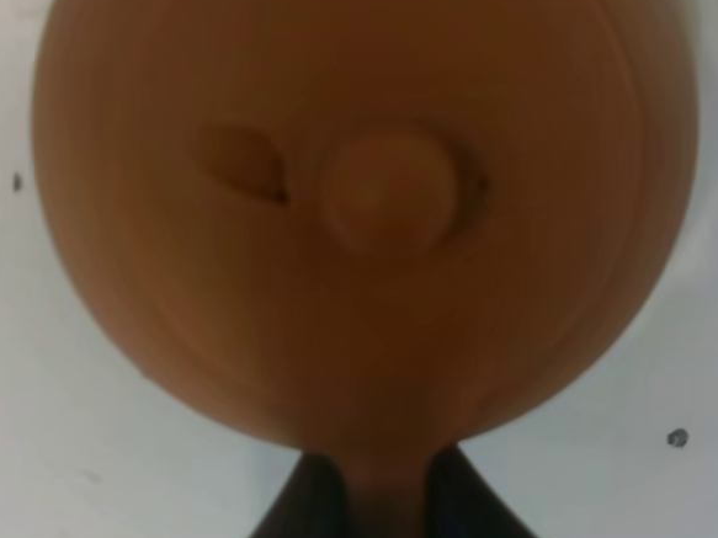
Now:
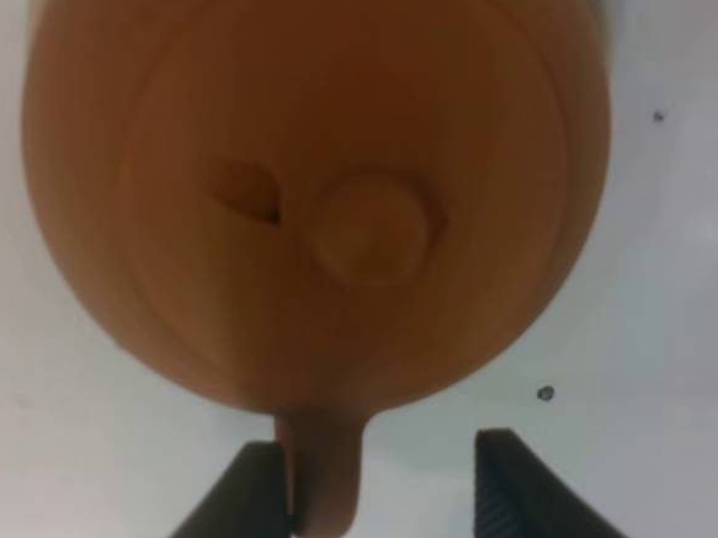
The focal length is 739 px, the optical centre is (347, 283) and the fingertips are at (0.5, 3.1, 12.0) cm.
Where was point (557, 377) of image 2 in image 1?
[691, 419]
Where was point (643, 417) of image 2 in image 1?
out of view
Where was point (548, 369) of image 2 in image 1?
[678, 411]
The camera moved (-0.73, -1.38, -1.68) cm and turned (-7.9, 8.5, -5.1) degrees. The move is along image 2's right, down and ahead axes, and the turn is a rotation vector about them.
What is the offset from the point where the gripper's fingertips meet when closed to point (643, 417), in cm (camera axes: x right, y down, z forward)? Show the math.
Same point in image 1: out of view, so can't triangulate
Depth ≈ 20.7 cm
Right of the camera = (x − centre x) × depth ÷ focal length = (643 − 347) × 20.7 ÷ 739 = 8.3 cm
Down from the camera = (y − centre y) × depth ÷ focal length = (417 − 283) × 20.7 ÷ 739 = 3.8 cm
Offset = (right, down, depth) − fingertips = (8.3, 3.8, 20.7) − (0.5, 3.1, 12.0) = (7.8, 0.7, 8.7) cm
Is that point where the fingertips would close? no
